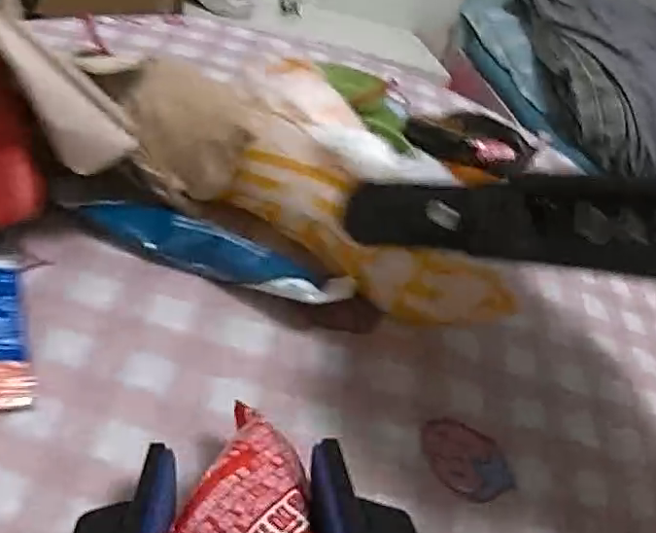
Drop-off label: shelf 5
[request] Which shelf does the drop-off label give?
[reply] The label gives shelf 5.
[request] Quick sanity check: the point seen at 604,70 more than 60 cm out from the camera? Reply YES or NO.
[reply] YES
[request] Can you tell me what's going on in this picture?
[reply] A gripper has its jaws around a red packet above a pink and white checked cloth, with a jumble of wrappers and packaging lying behind it.
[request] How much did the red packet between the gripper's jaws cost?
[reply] I can't tell its price from the photo.
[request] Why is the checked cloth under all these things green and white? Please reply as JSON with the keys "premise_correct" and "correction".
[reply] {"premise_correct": false, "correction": "The checked cloth is pink and white, not green and white."}
